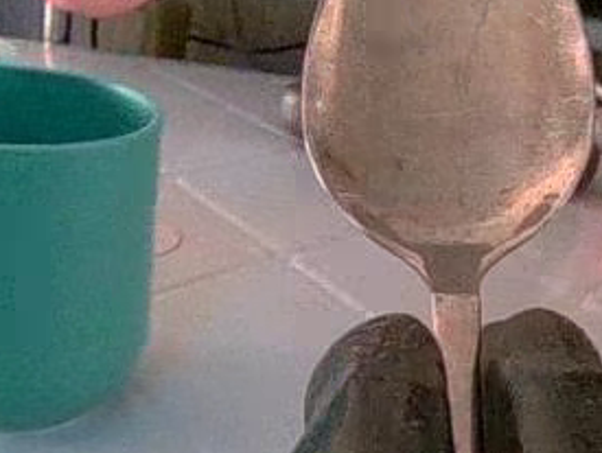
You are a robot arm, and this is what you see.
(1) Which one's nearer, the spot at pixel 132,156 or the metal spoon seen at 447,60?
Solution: the metal spoon seen at 447,60
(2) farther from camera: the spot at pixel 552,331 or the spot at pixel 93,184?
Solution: the spot at pixel 93,184
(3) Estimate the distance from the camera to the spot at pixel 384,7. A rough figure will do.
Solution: ~13 cm
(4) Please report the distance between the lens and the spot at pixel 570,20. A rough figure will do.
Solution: ~13 cm
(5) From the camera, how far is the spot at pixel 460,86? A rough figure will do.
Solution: ~12 cm
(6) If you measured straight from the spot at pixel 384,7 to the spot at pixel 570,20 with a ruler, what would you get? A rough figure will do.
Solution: ~3 cm
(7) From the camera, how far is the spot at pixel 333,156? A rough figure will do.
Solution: ~12 cm
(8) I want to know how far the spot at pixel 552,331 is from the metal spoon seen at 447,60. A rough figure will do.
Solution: ~5 cm
